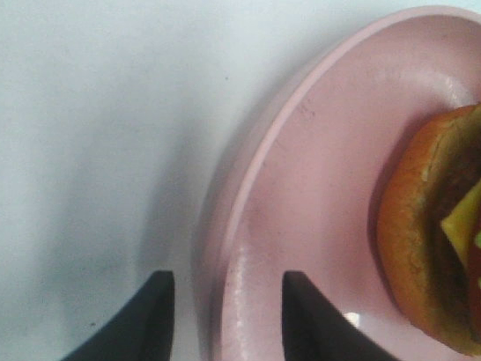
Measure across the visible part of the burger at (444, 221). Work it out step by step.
True span ~ 8.9 cm
Edge pixels: (444, 113), (444, 343)
Span in the image = 343 - 113 = 230 px
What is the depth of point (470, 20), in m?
0.171
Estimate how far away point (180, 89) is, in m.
0.142
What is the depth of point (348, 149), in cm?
17.4
